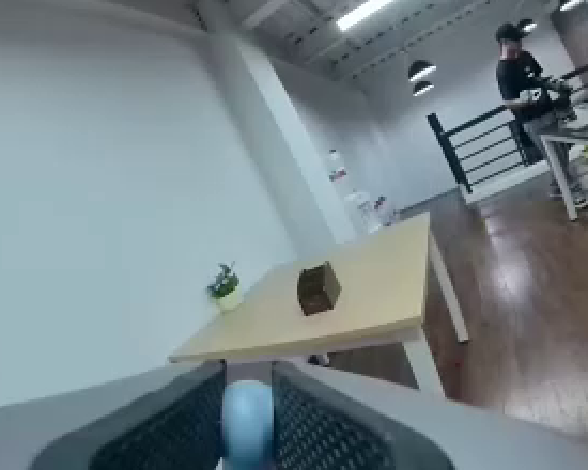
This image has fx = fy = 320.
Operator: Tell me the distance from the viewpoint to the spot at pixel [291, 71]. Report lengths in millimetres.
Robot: ~3491 mm.
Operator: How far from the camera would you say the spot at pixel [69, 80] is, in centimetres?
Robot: ~117.6 cm.
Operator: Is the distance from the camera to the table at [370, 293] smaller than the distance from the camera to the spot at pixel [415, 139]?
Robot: Yes.
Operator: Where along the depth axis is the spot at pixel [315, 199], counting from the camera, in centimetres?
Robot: ~231.1 cm.
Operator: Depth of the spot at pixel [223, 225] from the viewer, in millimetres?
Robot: ~1782 mm.
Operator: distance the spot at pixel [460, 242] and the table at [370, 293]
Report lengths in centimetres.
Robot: ~230.0 cm.
